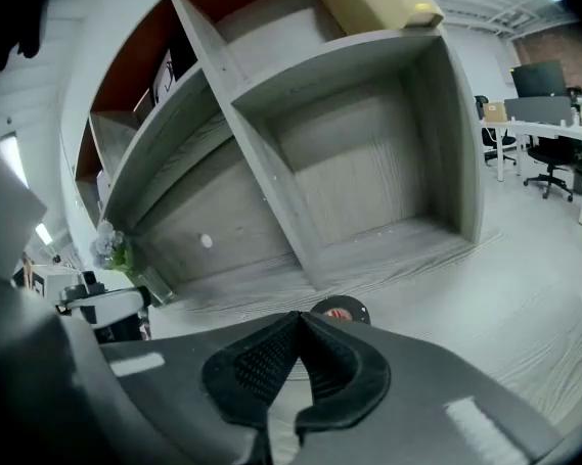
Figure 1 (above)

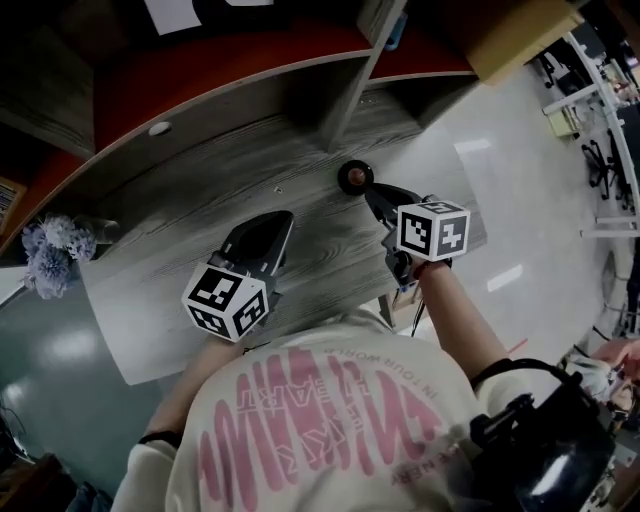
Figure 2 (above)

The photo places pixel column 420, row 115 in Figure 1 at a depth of 165 mm.
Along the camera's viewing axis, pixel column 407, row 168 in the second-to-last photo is 228 mm out.
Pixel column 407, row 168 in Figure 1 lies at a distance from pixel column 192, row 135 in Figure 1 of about 415 mm.
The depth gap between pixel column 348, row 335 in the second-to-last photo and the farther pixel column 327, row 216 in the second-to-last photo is 240 mm.
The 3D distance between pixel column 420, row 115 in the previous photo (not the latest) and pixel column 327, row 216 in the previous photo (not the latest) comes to 247 mm.
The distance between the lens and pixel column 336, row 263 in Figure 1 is 264 mm.
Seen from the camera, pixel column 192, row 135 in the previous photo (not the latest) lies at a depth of 254 mm.
